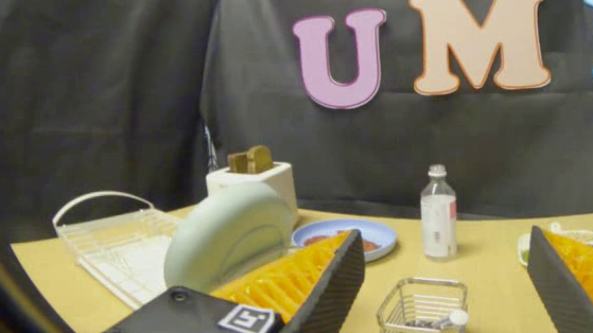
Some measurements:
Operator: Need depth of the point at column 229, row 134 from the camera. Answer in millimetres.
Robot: The depth is 1262 mm.
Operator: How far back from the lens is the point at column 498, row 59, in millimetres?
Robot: Looks like 725 mm.
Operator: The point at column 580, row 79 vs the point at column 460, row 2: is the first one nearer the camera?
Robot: yep
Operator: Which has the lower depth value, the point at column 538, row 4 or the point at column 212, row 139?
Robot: The point at column 538, row 4, I think.
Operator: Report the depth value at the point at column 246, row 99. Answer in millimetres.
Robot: Close to 1199 mm.
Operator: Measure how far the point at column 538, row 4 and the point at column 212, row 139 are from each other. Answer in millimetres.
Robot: roughly 1200 mm
